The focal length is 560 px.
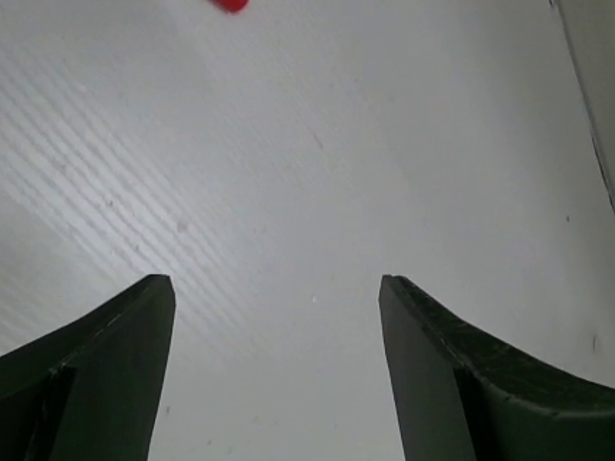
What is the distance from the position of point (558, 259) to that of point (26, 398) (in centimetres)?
51.1

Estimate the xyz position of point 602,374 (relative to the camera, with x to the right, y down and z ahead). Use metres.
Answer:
(0.327, 0.159, 0.627)

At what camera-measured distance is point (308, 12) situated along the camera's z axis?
10.74 inches

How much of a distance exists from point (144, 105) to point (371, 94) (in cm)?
13.9

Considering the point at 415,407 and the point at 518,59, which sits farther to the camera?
the point at 518,59

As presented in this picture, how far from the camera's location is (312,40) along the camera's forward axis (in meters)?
0.277

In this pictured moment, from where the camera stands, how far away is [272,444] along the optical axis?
0.283 metres

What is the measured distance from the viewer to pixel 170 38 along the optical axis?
22.2cm

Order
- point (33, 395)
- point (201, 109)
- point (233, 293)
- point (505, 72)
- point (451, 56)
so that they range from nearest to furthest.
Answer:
point (33, 395) → point (201, 109) → point (233, 293) → point (451, 56) → point (505, 72)

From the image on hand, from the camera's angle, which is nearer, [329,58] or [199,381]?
[199,381]

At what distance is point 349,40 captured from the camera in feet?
0.968

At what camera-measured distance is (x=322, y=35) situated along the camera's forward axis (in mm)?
281

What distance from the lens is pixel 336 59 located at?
11.39 inches

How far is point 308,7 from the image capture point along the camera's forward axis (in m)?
0.272

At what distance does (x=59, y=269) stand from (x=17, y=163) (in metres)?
0.040

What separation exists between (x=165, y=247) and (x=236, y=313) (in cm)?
4.9

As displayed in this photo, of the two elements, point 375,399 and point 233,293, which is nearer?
point 233,293

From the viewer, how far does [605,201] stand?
1.909 feet

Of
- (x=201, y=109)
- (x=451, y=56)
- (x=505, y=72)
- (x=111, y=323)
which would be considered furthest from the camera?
(x=505, y=72)

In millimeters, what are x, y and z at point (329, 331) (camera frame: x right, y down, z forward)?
(12, 54, 305)

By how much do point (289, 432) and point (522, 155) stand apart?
28.7cm

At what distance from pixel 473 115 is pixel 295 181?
0.172m

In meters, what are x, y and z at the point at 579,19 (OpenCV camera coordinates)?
(0.246, -0.191, 0.508)
